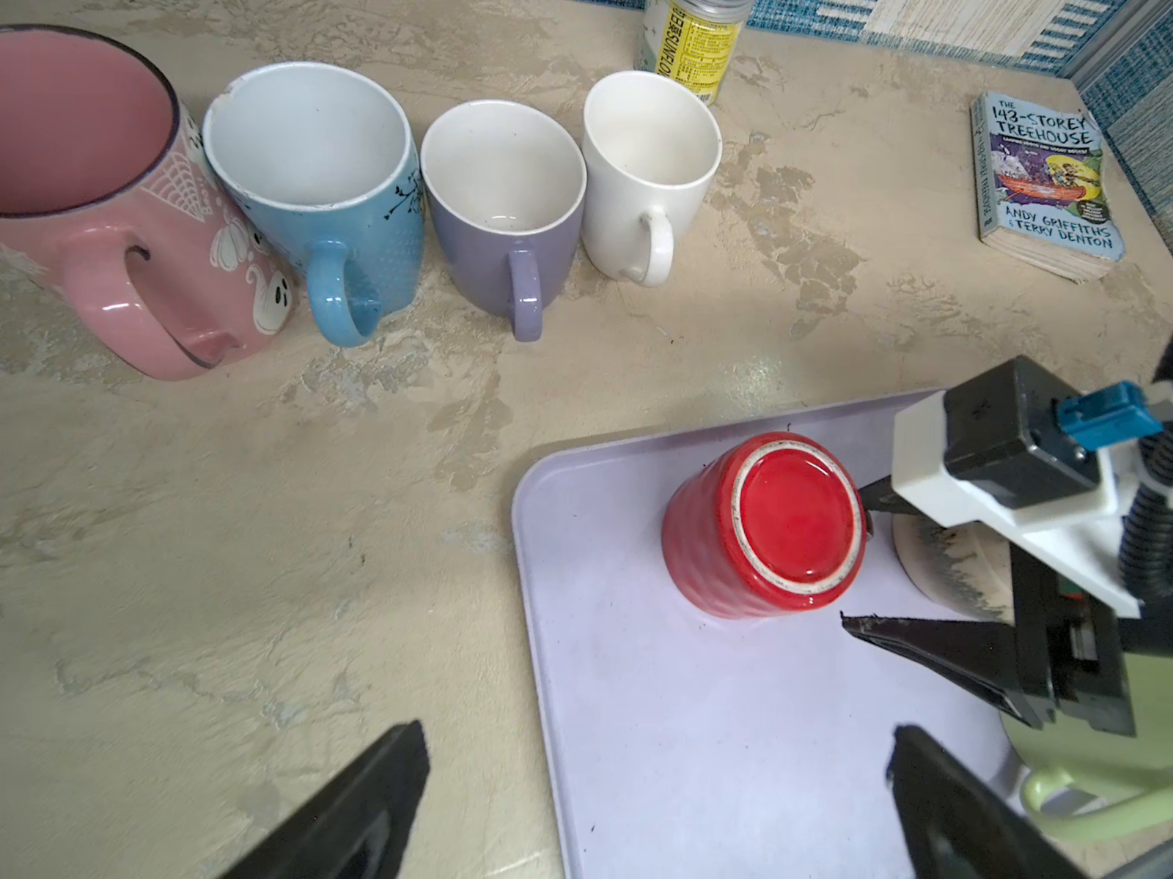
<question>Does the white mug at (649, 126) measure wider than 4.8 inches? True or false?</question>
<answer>False</answer>
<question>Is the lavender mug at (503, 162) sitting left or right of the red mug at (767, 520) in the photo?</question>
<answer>Left</answer>
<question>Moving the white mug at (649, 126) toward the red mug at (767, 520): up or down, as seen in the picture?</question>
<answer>Down</answer>
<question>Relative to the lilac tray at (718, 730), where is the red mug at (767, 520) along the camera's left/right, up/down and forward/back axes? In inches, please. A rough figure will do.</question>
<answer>1 inch right, 5 inches up, 2 inches back</answer>
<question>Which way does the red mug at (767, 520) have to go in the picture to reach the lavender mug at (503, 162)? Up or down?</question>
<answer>Up</answer>
